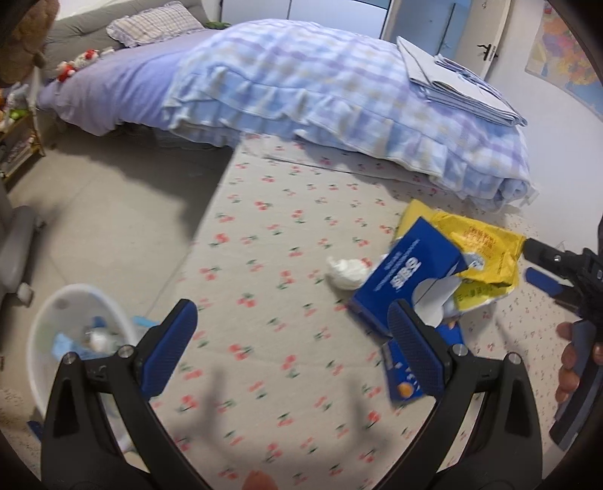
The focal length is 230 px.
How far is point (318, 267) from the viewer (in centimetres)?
22.5

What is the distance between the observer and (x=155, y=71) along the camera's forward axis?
40.0 centimetres

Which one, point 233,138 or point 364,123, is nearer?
point 364,123

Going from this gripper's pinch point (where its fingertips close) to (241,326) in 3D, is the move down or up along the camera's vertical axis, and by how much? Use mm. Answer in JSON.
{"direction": "down", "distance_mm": 39}

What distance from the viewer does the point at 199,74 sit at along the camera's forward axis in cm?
30.4

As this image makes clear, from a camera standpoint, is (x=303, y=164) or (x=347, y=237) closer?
(x=347, y=237)

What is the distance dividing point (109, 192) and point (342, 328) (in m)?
0.837

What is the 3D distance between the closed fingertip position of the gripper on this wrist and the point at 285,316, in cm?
6.9

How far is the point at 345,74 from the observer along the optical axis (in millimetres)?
271

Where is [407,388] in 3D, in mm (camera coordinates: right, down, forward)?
(94, 123, 143)

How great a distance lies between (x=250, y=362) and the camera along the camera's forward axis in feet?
0.534

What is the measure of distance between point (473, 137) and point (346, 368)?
360 mm

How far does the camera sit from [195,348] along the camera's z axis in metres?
0.161

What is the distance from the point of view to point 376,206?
0.954 ft

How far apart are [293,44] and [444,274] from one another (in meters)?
0.387

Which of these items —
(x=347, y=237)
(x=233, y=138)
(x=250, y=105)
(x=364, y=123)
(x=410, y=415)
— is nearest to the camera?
(x=410, y=415)

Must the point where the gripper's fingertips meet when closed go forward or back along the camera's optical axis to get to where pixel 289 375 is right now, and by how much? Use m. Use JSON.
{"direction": "forward", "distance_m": 0.031}

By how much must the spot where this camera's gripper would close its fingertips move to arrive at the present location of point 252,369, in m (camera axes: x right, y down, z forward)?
(-0.031, 0.069, 0.029)

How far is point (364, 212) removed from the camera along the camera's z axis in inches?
11.05

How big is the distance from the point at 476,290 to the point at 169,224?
675 mm

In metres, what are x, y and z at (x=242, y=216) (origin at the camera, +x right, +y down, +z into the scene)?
(-0.054, -0.022, 0.245)

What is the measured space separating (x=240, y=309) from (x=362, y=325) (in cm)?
11.1

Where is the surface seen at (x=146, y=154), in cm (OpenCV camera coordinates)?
(-58.0, -32.7, 74.5)

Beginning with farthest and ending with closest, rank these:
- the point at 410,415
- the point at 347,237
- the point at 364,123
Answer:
the point at 364,123, the point at 347,237, the point at 410,415

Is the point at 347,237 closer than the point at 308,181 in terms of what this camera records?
Yes

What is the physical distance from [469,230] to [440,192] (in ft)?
0.657

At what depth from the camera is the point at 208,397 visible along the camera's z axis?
139mm
